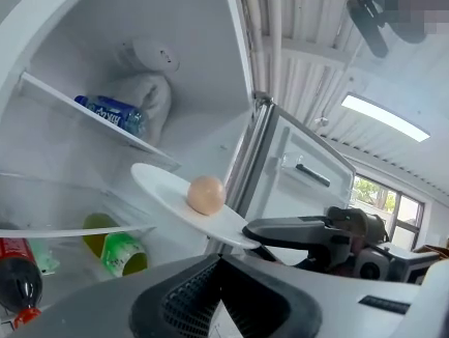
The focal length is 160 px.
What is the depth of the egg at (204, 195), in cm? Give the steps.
Real span: about 3.8 cm
Edge pixels: (187, 195), (225, 195)
Span in the image = 225 - 187 = 38 px
Distance from the camera = focal length * real span / span in the image = 160 * 3.8 / 38 = 16.0 cm
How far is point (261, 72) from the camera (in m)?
1.507
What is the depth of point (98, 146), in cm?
44.1
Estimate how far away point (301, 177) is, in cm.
40.7
